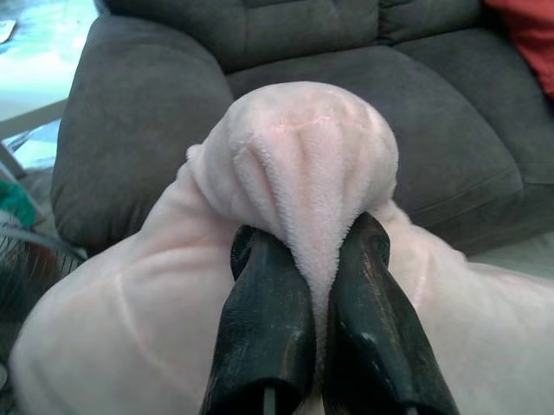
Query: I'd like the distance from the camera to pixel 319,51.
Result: about 87.9 cm
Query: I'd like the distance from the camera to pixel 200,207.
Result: about 12.3 cm
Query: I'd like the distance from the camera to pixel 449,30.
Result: about 94.6 cm
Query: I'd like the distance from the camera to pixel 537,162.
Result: about 65.2 cm
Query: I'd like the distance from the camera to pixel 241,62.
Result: about 84.2 cm
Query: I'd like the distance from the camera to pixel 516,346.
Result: about 12.6 cm
